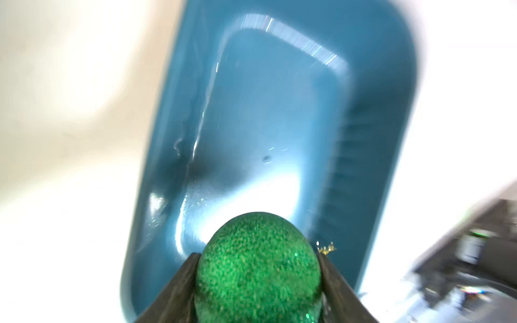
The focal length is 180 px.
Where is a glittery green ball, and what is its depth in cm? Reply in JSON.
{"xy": [257, 280], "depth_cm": 6.7}
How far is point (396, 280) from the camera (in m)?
0.25
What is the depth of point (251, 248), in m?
0.07
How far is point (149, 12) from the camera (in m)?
0.14
